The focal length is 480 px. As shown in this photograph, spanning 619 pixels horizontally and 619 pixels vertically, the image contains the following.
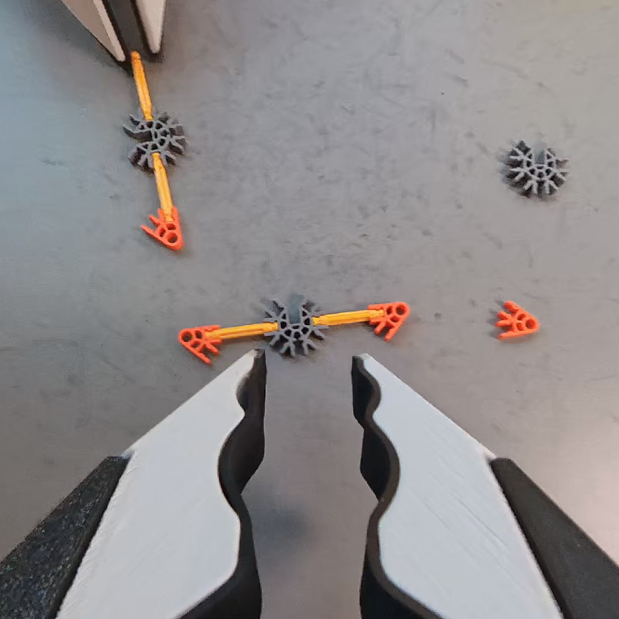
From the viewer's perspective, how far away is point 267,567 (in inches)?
5.98

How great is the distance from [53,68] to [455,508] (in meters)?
0.21

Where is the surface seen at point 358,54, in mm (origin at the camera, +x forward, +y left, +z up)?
(207, -19, 91)

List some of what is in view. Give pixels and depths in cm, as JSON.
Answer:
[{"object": "loose grey snowflake connector", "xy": [535, 170], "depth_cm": 19.4}]

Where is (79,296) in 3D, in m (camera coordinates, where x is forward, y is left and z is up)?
(0.176, 0.081, 0.002)

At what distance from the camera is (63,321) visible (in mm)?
173

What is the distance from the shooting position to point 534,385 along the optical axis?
17.5cm

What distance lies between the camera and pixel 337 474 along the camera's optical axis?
16.2 centimetres

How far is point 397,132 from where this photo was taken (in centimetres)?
19.9

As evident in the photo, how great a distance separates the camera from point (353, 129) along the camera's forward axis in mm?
199

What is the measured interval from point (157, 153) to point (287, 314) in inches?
2.93

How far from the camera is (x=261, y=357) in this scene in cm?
14.4

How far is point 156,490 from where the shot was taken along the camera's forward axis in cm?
8.2
